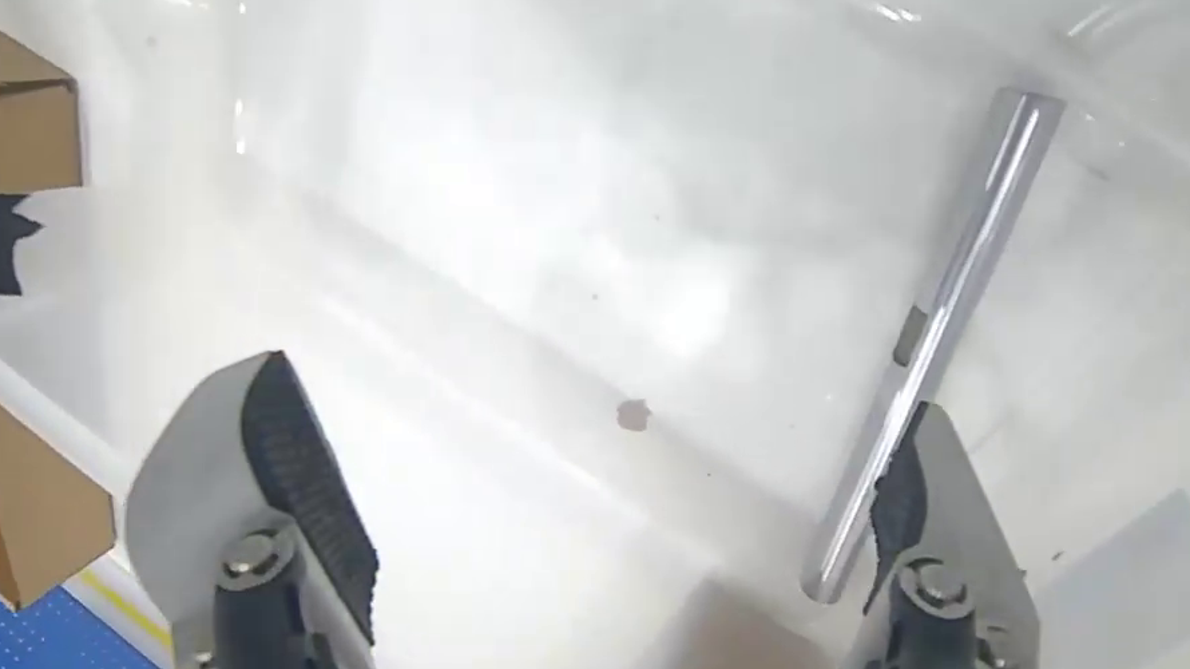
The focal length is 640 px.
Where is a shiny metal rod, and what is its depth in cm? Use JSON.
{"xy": [1022, 125], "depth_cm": 13.3}
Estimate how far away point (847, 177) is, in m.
0.151
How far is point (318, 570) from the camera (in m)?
0.095
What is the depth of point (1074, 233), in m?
0.139
